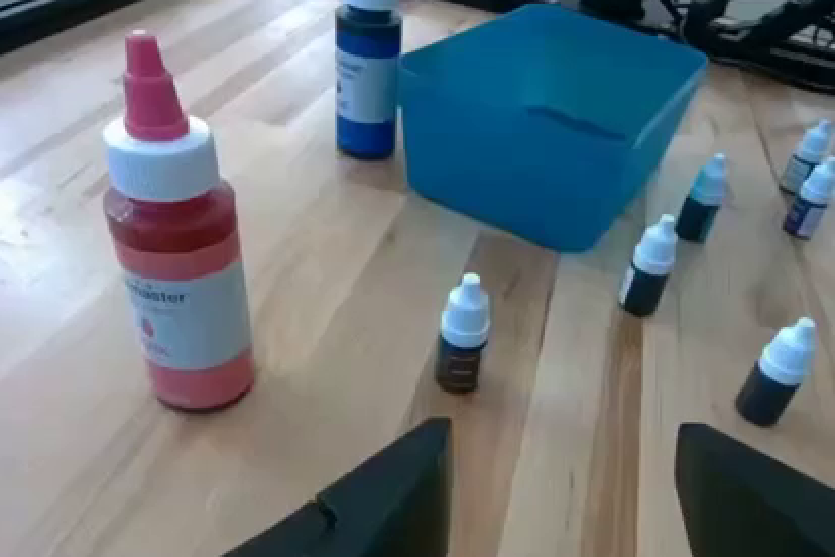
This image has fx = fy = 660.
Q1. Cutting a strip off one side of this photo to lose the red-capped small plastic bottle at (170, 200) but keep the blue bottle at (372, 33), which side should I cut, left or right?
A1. left

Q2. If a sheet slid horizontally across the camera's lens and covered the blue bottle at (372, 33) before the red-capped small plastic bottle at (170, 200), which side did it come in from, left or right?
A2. right

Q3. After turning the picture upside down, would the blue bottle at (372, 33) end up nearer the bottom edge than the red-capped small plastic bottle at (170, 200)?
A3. yes

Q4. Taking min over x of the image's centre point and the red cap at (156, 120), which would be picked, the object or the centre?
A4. the object

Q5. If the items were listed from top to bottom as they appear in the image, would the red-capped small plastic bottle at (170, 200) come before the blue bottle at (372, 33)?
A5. no

